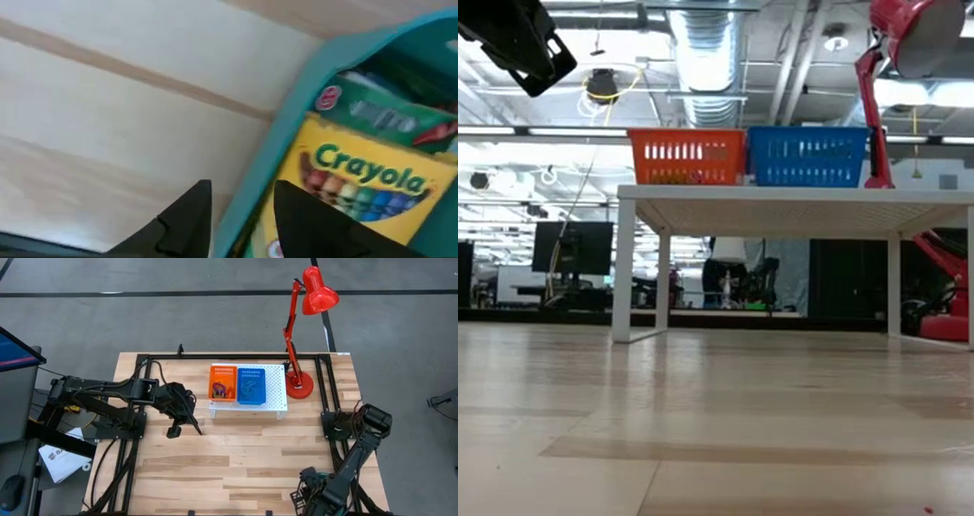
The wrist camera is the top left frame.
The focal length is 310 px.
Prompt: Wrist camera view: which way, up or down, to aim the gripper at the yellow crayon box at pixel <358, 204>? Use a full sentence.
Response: From the wrist cam's viewpoint, getting the tool on the yellow crayon box at pixel <358, 204> means going down.

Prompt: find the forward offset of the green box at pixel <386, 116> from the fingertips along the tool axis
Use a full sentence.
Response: Counting only the direction the gripper points, the green box at pixel <386, 116> is ahead of the jaw tips by 2.2 cm.

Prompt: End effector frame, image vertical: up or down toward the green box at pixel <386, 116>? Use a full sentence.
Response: In the wrist camera image, pointing straight at the green box at pixel <386, 116> requires the gripper to move up.

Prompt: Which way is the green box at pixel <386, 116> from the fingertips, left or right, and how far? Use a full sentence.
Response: The left-right offset of the green box at pixel <386, 116> with respect to the end effector is 5.7 cm to the right.

